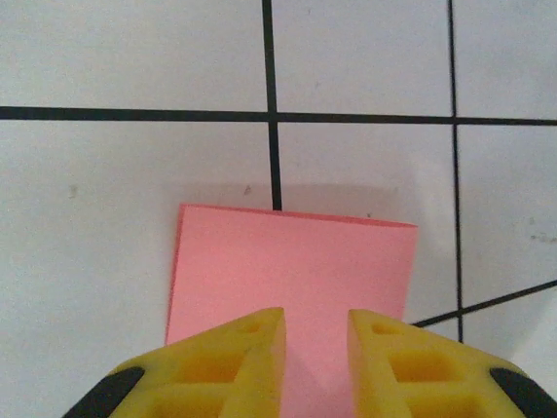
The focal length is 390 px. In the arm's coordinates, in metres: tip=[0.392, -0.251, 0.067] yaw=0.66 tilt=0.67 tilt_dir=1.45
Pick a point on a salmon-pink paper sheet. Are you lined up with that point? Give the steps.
Salmon-pink paper sheet: pixel (245, 261)
Going straight down, the gripper lands at: (241, 278)
Offset right in the picture: about 0.002 m
Offset up in the picture: about 0.006 m
Picture right, in the arm's axes = (cos(yaw), sin(yaw)) = (cos(0.66), sin(0.66)) = (0.790, 0.613)
Picture up, in the arm's axes = (-sin(yaw), cos(yaw)) = (-0.613, 0.790)
Move = offset right * picture right + offset up * picture up = 0.002 * (0.790, 0.613) + 0.006 * (-0.613, 0.790) = (-0.002, 0.006) m
New position = tip + move = (0.392, -0.251) + (-0.002, 0.006) = (0.390, -0.245) m
Length of the move = sqrt((-0.002)^2 + 0.006^2) = 0.006 m
Lined up (within 0.02 m)? 0.006 < 0.02, so yes
